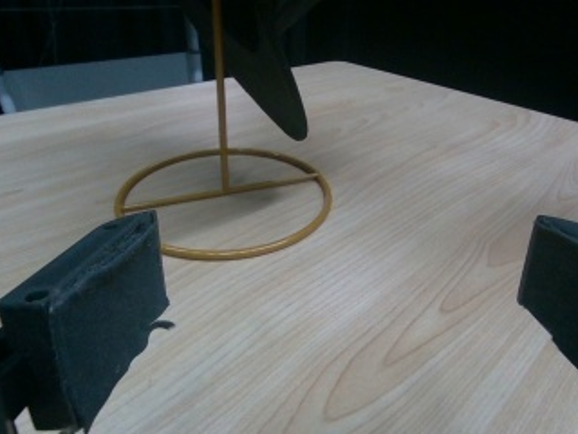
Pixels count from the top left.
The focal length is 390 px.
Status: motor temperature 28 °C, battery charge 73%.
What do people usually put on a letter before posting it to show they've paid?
A postage stamp
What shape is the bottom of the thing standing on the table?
It is a round ring with a straight bar running across the middle.
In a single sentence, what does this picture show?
It shows a golden wire-like stand and part of a dark object above a light wood-grain table, seen between two dark gripper fingers.
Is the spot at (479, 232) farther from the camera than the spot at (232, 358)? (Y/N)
Y
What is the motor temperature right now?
28 °C
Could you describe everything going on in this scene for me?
A thin golden-yellow stand with a ring-shaped base sits on a pale table with a wood-grain surface, and a dark object with pointed, rounded-tip parts is partly visible near its upright. Two dark gripper fingers show at the left and right edges. The background is mostly very dark, with a greyish panel at the upper left.
